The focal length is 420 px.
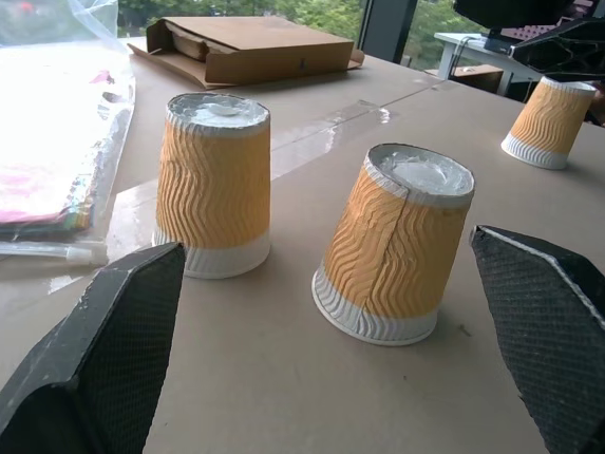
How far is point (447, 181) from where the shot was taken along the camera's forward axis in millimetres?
184

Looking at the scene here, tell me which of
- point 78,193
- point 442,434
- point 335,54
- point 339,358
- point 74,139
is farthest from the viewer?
point 335,54

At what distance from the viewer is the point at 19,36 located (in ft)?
1.32

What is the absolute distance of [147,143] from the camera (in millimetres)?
344

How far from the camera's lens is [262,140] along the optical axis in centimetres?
20.3

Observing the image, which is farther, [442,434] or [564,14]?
[564,14]

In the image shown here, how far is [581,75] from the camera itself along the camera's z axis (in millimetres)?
229

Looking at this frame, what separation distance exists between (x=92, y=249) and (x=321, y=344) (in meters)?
0.13

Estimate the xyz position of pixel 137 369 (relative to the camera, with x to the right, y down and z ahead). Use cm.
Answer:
(-2.8, 2.4, 7.1)

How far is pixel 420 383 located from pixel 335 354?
0.04 m

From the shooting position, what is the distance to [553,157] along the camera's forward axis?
0.43 m

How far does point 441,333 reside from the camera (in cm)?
21.9

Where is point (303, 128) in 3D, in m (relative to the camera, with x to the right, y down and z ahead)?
(0.001, -0.099, 0.419)

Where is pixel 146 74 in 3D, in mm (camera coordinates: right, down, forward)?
(-182, -179, 484)

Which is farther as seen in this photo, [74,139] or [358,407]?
[74,139]

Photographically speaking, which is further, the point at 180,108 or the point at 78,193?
the point at 78,193

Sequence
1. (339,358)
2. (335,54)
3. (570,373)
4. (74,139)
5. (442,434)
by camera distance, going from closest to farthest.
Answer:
(570,373), (442,434), (339,358), (74,139), (335,54)

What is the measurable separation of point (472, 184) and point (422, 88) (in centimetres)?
49.4

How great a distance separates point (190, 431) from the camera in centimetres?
15.1

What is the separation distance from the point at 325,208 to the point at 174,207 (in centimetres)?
12.3

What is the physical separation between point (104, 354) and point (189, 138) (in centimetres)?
14.2

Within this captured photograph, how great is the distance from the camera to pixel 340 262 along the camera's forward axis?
20.2 centimetres

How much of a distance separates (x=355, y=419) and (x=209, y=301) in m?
0.09
